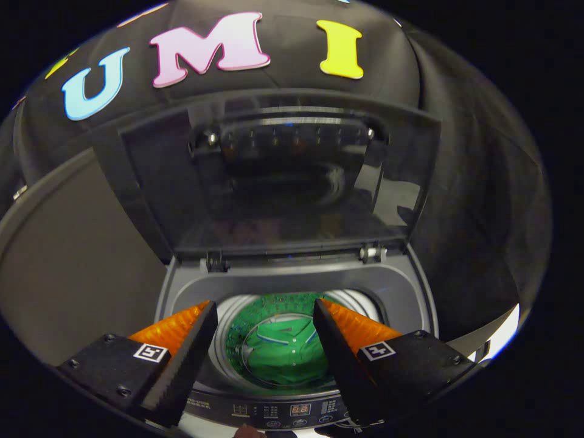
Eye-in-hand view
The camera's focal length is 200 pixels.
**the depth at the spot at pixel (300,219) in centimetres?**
23.8 cm

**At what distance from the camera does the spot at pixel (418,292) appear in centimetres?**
22.5 cm

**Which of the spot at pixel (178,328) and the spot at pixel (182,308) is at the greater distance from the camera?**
The spot at pixel (182,308)

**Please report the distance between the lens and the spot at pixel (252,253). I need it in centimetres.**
25.8 cm

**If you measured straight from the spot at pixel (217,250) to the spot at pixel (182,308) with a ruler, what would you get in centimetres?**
10.9 cm

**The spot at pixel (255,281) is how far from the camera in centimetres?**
25.5 cm

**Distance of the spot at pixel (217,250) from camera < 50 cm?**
Yes

